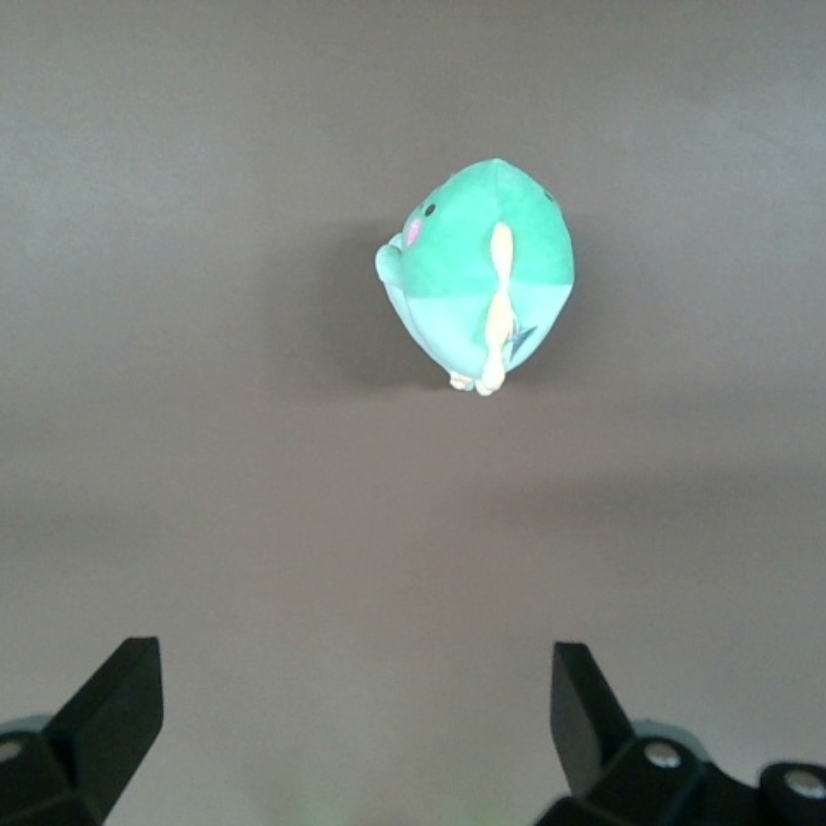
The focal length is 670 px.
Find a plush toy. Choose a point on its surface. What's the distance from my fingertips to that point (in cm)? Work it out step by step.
Where the fingertips would meet: pixel (363, 658), depth ≈ 16.4 cm
Plush toy: pixel (477, 271), depth ≈ 36.6 cm
Forward = object depth − fingertip depth = 36.6 − 16.4 = 20.2 cm
Right of the fingertips ≈ 4.9 cm
Down from the fingertips ≈ -13.9 cm
Straight-line distance = √(forward² + right² + down²) = √(20.2² + 4.9² + (-13.9)²) = 25.0 cm
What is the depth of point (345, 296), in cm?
54.4
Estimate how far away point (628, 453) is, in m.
0.58
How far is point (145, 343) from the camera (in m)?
0.55
